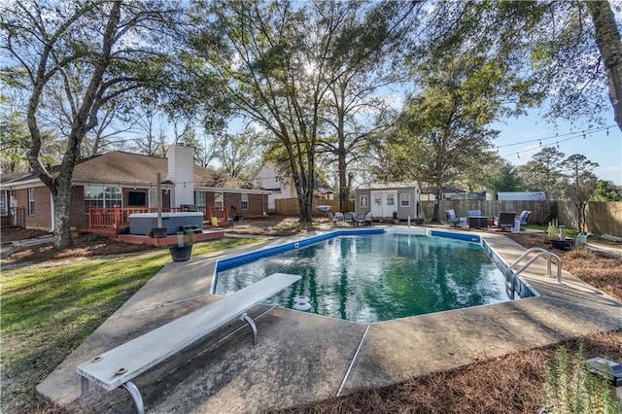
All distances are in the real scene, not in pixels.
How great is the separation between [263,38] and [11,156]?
14995 mm

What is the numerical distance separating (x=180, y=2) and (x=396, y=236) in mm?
12851

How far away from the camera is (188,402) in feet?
6.97

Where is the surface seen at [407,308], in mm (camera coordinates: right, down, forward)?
(1734, 1821, 4980)

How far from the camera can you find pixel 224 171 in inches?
1336

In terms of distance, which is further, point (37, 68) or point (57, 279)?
point (37, 68)

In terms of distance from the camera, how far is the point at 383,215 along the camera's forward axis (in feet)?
66.3

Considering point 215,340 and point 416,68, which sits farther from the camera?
point 416,68

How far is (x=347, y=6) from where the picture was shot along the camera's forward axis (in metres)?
12.8

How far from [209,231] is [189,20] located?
828 cm

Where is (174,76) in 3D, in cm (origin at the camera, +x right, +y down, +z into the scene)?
(-471, -451, 958)

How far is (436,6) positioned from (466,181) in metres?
26.3

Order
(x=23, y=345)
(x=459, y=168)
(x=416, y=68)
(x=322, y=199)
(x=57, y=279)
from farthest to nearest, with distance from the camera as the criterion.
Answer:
(x=322, y=199) > (x=459, y=168) > (x=416, y=68) > (x=57, y=279) > (x=23, y=345)

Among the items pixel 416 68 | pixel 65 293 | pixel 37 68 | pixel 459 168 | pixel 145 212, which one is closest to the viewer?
pixel 65 293

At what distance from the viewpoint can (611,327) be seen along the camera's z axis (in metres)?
3.25

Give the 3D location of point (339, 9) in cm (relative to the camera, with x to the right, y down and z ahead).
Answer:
(139, -961, 1349)

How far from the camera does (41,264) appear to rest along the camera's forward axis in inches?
294

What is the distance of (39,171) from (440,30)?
12276mm

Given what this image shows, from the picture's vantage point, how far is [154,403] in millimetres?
2111

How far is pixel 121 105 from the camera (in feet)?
32.7

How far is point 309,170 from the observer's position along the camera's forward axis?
17953 mm

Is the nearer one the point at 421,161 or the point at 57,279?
the point at 57,279

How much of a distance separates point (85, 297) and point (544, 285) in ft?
25.8
